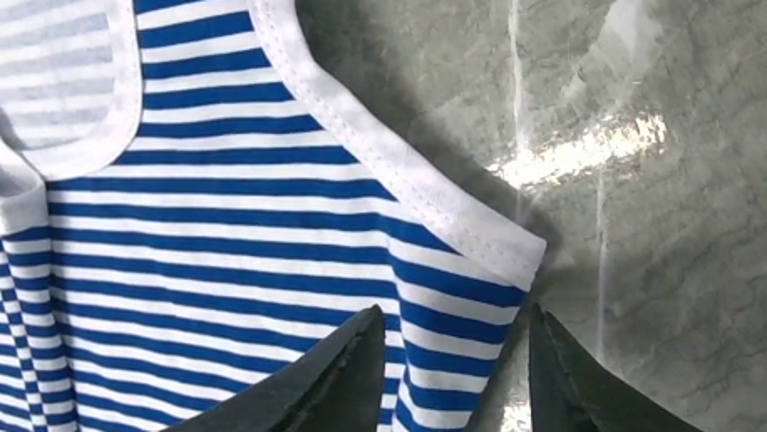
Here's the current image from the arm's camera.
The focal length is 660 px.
In the image, the sideways direction toward the neckline at (86, 156) for the gripper is left.
The neckline at (86, 156) is the target; the vertical direction the striped cloth at (116, 295) needs to travel in the image is up.
For the striped cloth at (116, 295) to line up with the gripper, a person would need to move it in this view to the right.
